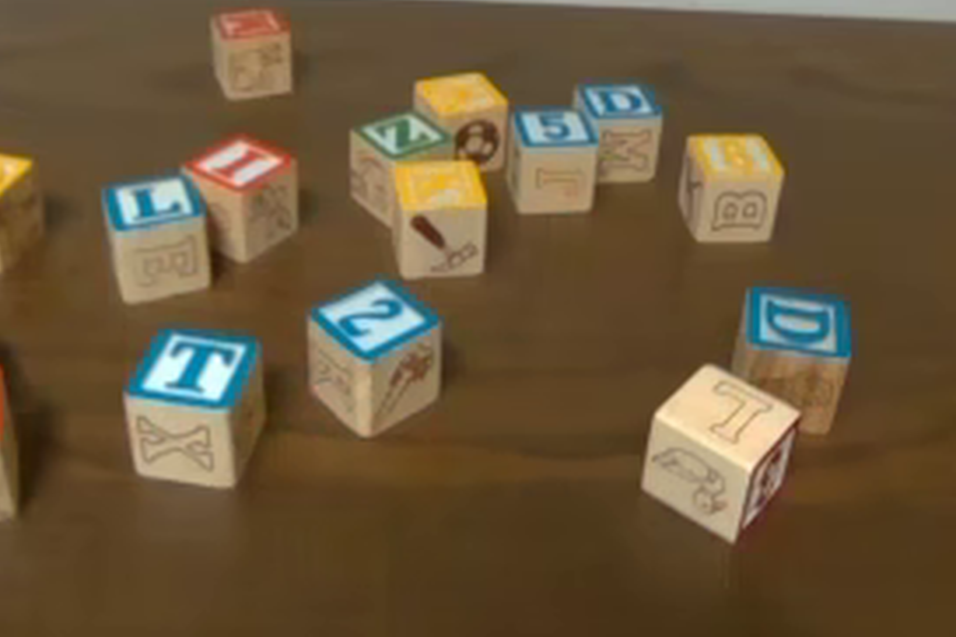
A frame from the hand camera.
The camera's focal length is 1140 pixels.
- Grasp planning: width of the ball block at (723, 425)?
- The breadth of the ball block at (723, 425) is about 3.8 cm.
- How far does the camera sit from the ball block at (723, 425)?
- The camera sees the ball block at (723, 425) at a depth of 30.6 cm.
